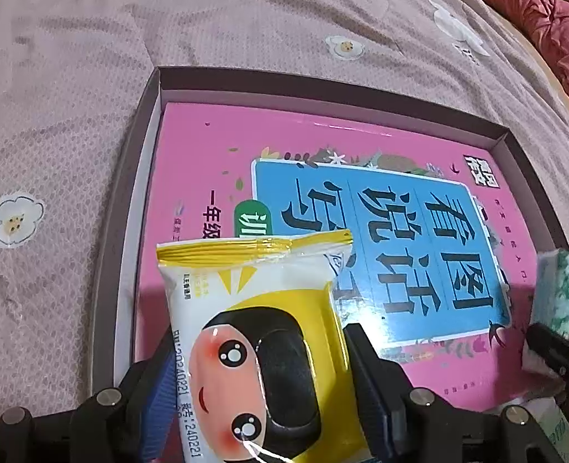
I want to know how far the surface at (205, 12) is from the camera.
around 10.2 in
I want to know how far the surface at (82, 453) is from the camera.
around 2.0 in
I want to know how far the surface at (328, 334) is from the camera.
around 4.1 in
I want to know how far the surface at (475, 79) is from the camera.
around 12.1 in
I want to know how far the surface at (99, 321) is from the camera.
around 4.4 in
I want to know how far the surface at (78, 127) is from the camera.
around 6.9 in
